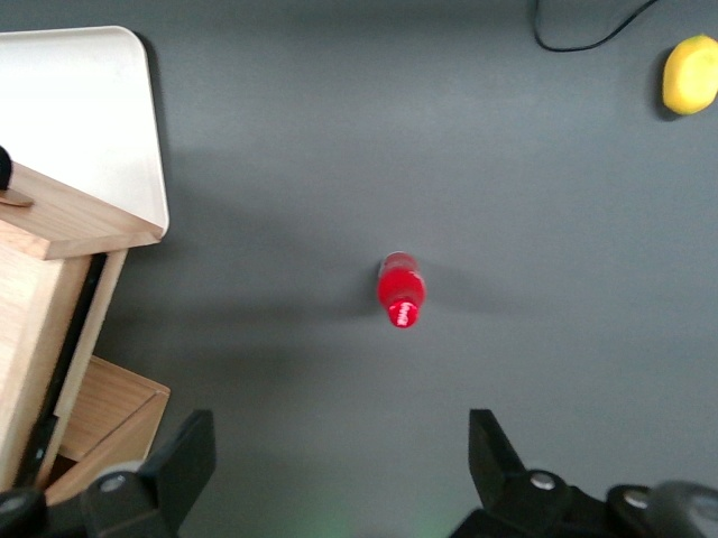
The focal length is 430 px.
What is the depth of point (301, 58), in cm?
52.8
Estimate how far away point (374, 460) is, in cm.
64.0
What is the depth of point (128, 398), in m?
0.578
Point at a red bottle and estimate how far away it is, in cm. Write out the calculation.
Position in the image: (402, 288)
Edge pixels: (377, 290), (424, 290)
Size in the image = 424 - 377 = 47 px
Actual size ≈ 5.0 cm
Depth = focal length × actual size / size in the image = 430 × 5.0 / 47 = 45.7 cm
